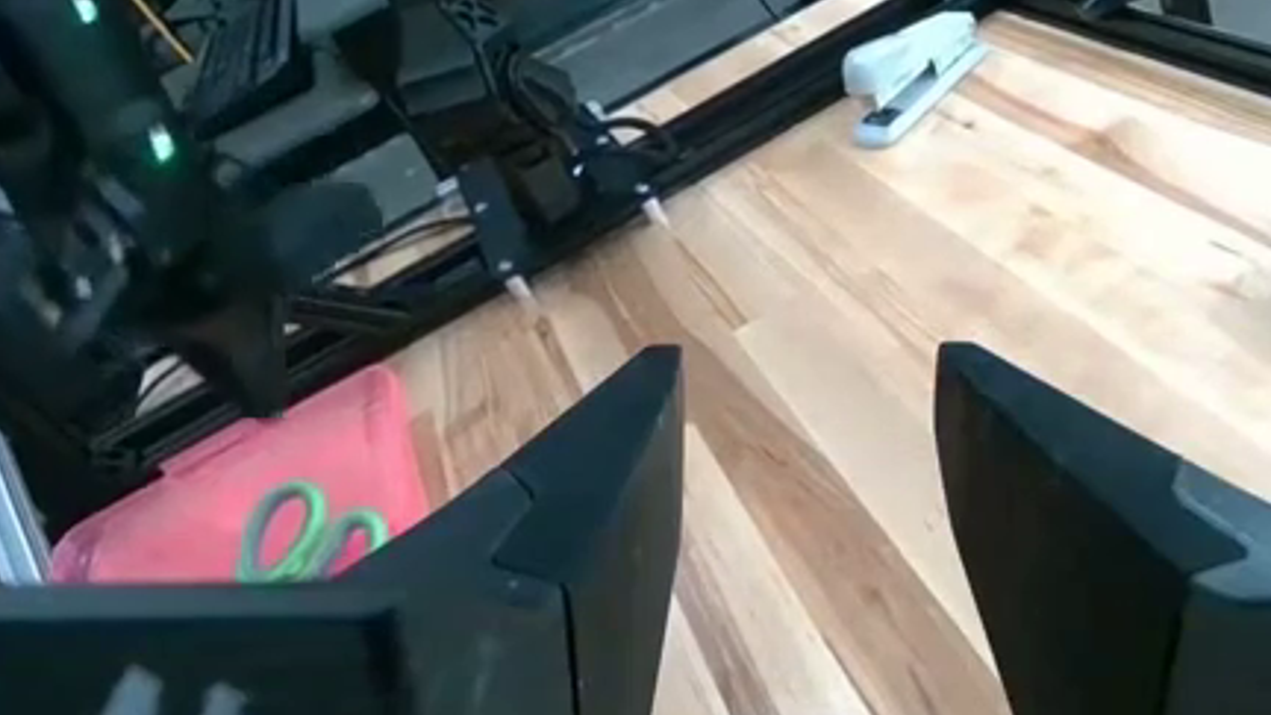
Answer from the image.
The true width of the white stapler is 54 mm.
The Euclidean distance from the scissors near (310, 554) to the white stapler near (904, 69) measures 464 mm.
